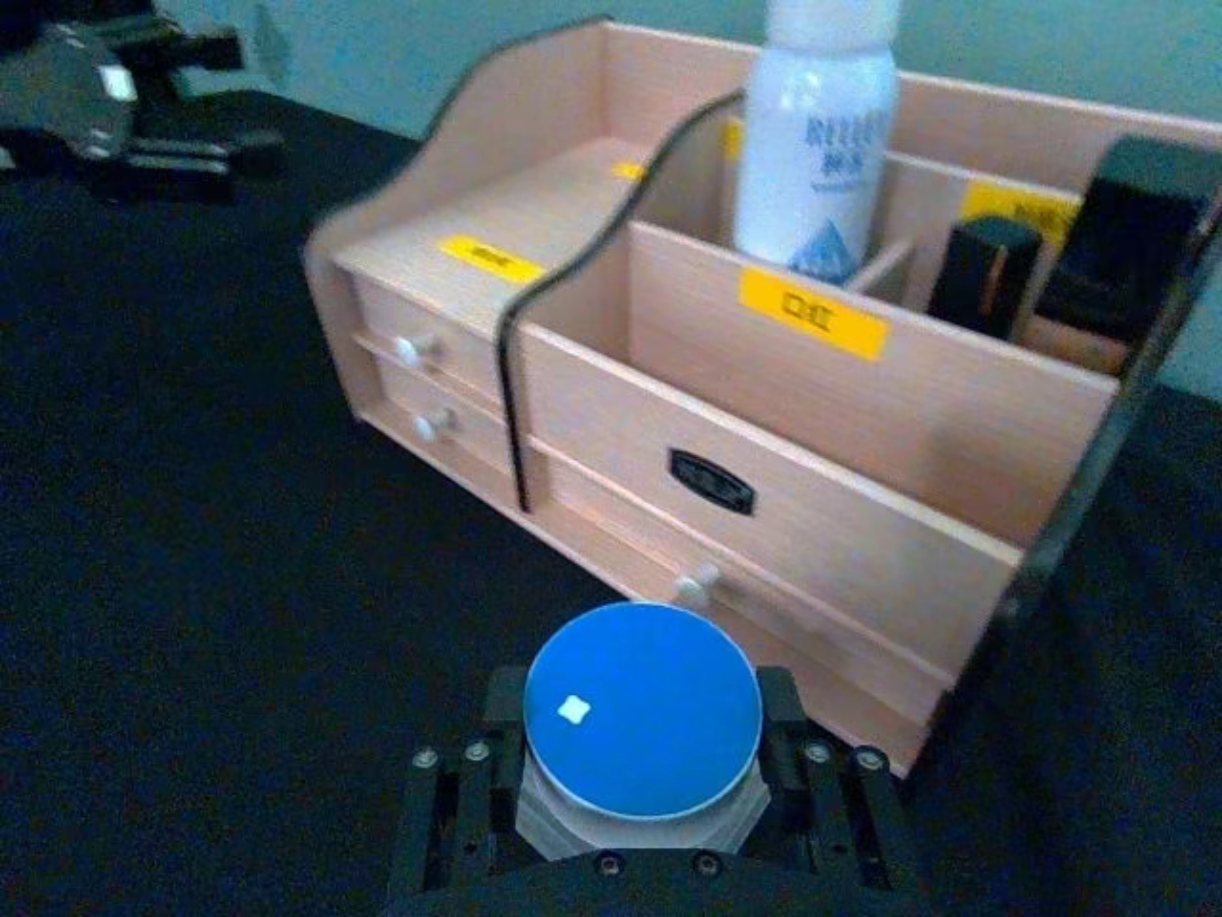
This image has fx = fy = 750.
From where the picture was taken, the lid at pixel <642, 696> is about 13.0cm away.
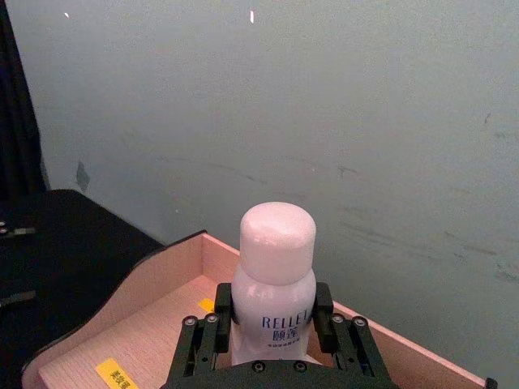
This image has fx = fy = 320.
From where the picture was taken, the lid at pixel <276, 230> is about 11.6cm away.
